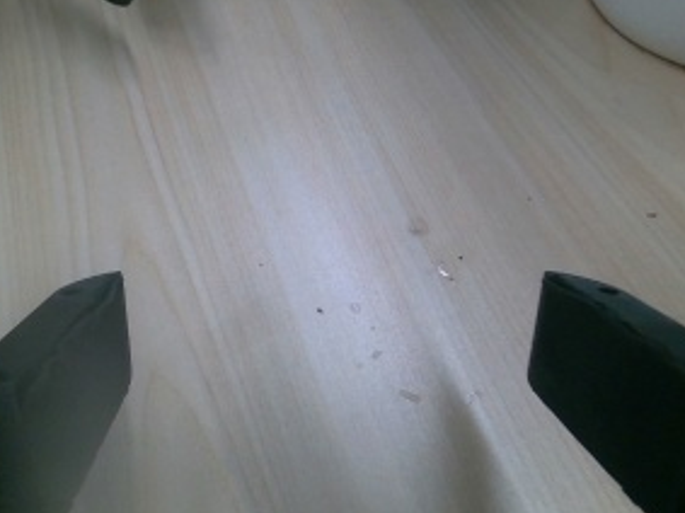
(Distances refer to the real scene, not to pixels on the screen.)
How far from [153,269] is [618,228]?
131 mm

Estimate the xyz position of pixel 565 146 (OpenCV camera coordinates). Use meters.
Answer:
(0.068, -0.034, 0.172)

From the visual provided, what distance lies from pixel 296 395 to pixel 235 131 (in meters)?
0.087

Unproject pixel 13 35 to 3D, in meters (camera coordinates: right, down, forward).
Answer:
(-0.122, -0.082, 0.183)

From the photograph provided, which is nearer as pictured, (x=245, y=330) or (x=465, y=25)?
(x=245, y=330)

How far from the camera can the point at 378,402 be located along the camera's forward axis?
12.8cm

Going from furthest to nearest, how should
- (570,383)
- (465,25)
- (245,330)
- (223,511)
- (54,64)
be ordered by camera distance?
(465,25), (54,64), (245,330), (223,511), (570,383)

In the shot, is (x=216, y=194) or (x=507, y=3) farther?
(x=507, y=3)

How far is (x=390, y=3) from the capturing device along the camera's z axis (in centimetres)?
20.2

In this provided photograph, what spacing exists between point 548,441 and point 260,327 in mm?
74

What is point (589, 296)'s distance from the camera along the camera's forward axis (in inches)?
3.10

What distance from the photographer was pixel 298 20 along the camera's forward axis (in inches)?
7.67

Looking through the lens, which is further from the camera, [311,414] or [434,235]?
[434,235]

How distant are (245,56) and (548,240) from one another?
0.117m

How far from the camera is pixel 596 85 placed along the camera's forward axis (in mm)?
186

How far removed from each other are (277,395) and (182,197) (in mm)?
66

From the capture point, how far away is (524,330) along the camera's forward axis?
0.140 metres

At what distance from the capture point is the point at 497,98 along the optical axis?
0.592 feet

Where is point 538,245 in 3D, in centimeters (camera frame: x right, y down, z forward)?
(5.4, -0.3, 15.3)

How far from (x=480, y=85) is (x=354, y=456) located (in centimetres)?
12.7

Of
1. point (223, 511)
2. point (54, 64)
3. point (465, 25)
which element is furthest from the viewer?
point (465, 25)

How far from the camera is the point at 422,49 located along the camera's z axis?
0.625 ft

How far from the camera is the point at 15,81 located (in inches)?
6.79
